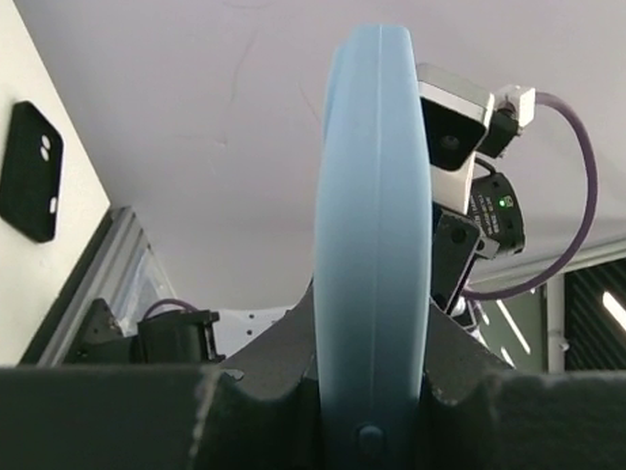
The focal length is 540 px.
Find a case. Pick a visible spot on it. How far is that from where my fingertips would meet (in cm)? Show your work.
Where the fingertips would meet: at (368, 270), depth ≈ 14.9 cm
Case: at (371, 216), depth ≈ 6.6 cm
Ahead = object depth − fingertip depth = 6.6 − 14.9 = -8.3 cm
Right of the fingertips ≈ 0.1 cm
Down from the fingertips ≈ -1.6 cm
Total distance = √(ahead² + right² + down²) = √((-8.3)² + 0.1² + (-1.6)²) = 8.5 cm
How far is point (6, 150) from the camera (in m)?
0.530
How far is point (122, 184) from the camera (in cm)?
79.5
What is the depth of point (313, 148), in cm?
80.9
